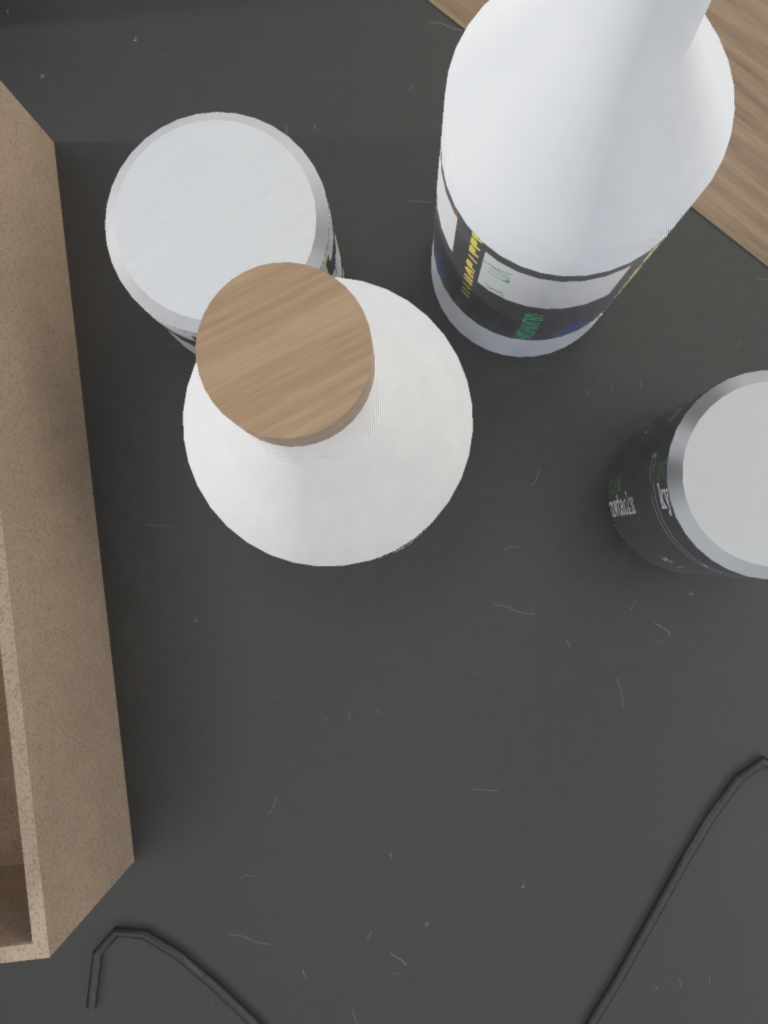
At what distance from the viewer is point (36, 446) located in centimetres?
43.8

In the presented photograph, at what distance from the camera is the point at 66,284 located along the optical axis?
50.9 cm

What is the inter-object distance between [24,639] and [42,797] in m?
0.051

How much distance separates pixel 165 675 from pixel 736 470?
24.8 cm

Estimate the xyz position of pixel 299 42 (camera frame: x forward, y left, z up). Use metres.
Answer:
(0.515, 0.035, 0.196)

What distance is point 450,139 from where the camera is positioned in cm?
32.5

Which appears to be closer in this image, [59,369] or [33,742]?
[33,742]

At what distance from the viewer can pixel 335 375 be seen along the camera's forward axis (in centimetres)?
20.8

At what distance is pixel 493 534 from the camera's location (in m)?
0.507

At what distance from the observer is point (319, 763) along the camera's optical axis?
50.6 centimetres

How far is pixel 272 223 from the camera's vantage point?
402 mm

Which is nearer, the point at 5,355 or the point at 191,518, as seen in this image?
the point at 5,355

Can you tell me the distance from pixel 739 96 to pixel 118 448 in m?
0.938

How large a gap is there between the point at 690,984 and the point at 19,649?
0.990 feet

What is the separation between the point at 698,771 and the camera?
50.3 cm

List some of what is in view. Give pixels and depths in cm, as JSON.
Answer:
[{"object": "bottle", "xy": [310, 401], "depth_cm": 20.8}]

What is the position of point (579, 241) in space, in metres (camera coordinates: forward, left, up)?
(0.322, -0.051, 0.071)
